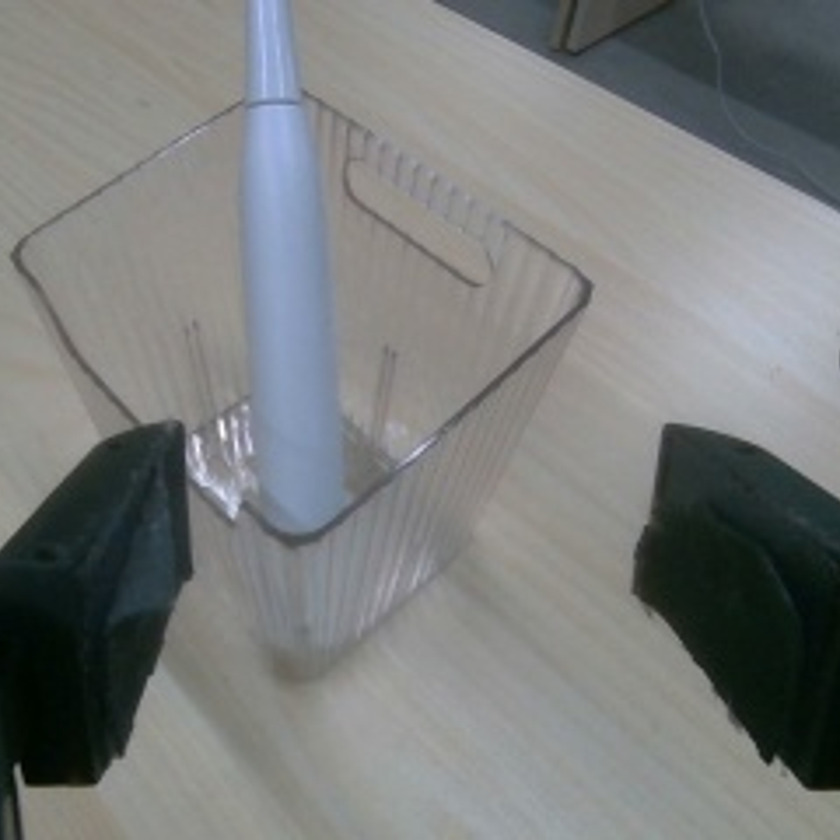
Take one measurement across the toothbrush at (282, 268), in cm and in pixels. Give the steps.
Physical span ≈ 2.2 cm
Endpoints: (244, 271), (328, 265)
Span in pixels = √((328 − 244)² + (271 − 265)²) = 84 px
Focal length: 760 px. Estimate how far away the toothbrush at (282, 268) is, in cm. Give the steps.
Distance from the camera = focal length × physical span ÷ span in pixels = 760 × 2.2 ÷ 84 = 19.9 cm
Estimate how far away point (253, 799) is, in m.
0.211
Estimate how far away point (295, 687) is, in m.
0.229
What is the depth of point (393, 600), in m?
0.226
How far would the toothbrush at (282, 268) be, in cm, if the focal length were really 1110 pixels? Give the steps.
Distance from the camera = focal length × physical span ÷ span in pixels = 1110 × 2.2 ÷ 84 = 29.1 cm
